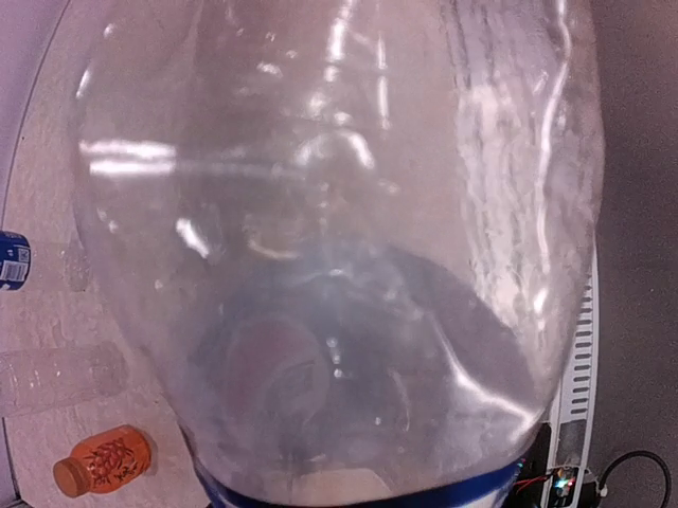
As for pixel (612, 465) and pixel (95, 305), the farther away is pixel (95, 305).
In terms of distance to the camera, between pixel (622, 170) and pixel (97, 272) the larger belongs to pixel (97, 272).
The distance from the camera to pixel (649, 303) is 283 mm.
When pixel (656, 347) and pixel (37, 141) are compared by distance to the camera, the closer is pixel (656, 347).
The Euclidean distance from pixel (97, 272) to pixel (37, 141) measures 300 mm.
